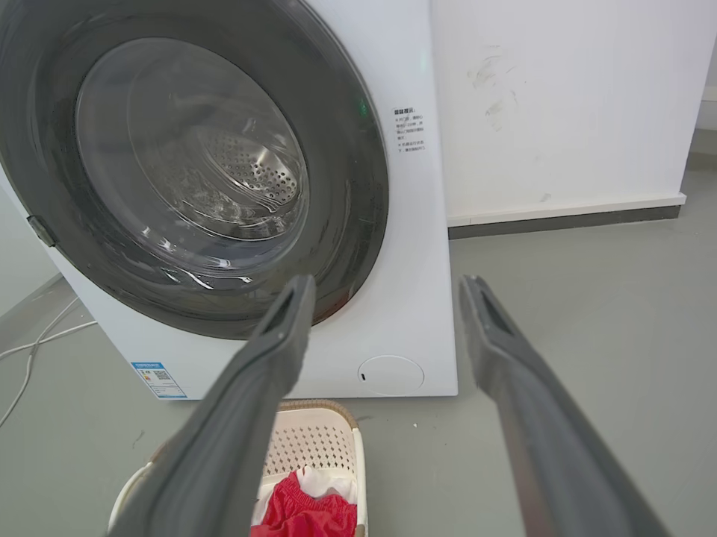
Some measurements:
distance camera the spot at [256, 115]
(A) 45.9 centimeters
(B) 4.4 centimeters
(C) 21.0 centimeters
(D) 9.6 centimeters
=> A
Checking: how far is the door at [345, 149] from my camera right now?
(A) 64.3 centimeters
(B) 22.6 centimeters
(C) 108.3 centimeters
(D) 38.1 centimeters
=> D
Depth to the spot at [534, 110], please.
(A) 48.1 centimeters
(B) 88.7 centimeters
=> B
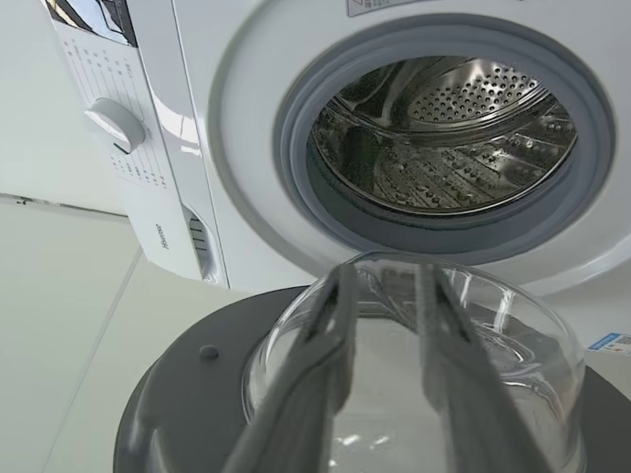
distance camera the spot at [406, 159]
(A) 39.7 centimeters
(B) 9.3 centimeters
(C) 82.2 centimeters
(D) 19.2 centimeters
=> C
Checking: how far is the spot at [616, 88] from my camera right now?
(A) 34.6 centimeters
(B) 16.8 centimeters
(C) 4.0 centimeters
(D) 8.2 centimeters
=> A
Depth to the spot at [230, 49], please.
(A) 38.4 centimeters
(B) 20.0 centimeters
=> A
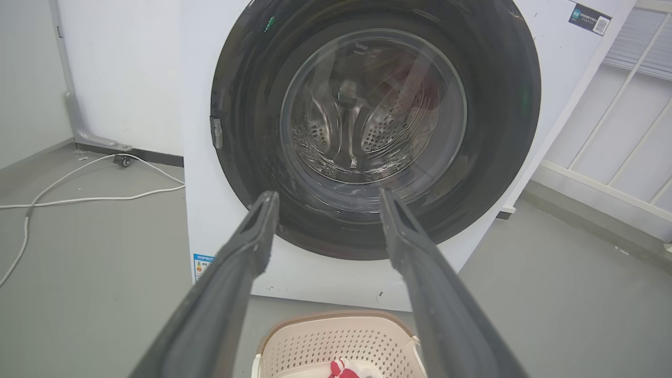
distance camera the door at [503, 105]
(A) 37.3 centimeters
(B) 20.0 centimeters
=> A
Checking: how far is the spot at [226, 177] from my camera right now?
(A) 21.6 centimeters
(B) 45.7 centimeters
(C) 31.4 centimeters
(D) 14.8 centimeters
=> B
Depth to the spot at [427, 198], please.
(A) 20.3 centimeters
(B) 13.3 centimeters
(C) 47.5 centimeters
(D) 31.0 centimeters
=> C
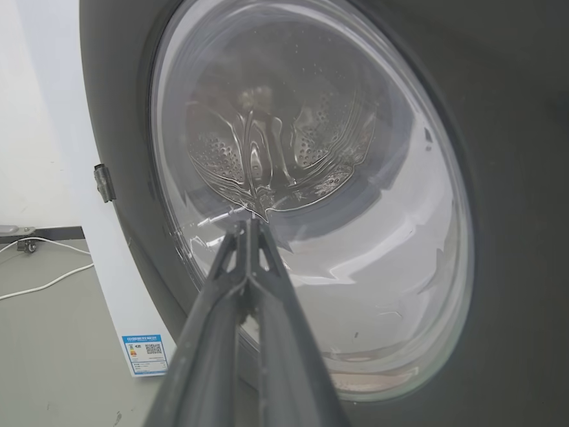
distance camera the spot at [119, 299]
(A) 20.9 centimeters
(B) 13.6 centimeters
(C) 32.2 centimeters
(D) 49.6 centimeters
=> D
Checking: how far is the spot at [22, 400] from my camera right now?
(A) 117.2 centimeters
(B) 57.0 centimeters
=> B
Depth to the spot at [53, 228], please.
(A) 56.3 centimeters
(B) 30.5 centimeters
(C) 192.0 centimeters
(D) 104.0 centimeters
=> D
